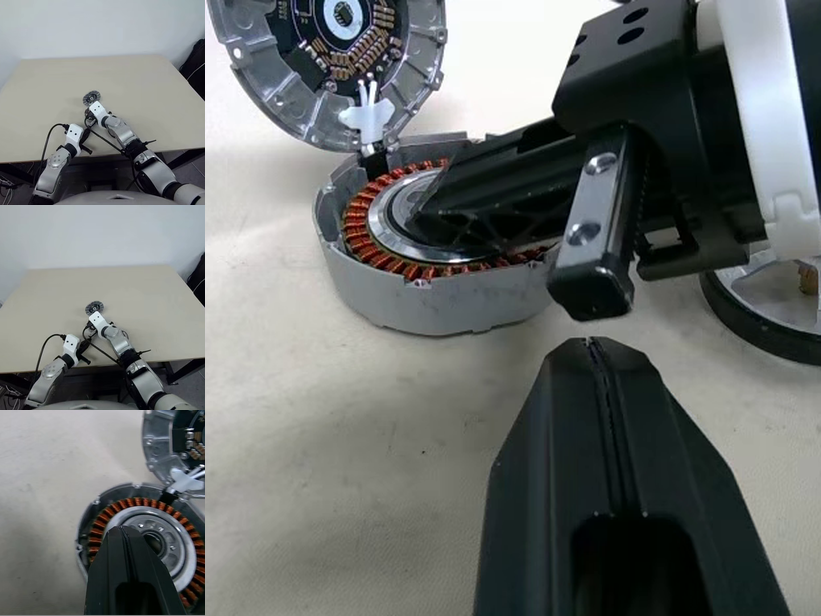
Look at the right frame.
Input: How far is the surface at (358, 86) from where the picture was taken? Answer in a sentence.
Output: The surface at (358, 86) appears at a camera distance of 19.7 centimeters.
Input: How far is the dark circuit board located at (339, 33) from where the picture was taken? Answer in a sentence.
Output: The dark circuit board located at (339, 33) appears at a camera distance of 18.6 centimeters.
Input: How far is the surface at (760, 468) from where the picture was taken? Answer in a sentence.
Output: The surface at (760, 468) appears at a camera distance of 13.8 centimeters.
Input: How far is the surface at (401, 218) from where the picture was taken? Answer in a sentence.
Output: The surface at (401, 218) appears at a camera distance of 18.4 centimeters.
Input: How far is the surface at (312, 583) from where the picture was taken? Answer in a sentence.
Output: The surface at (312, 583) appears at a camera distance of 12.0 centimeters.
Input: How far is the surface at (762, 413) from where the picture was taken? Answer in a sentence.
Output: The surface at (762, 413) appears at a camera distance of 15.1 centimeters.
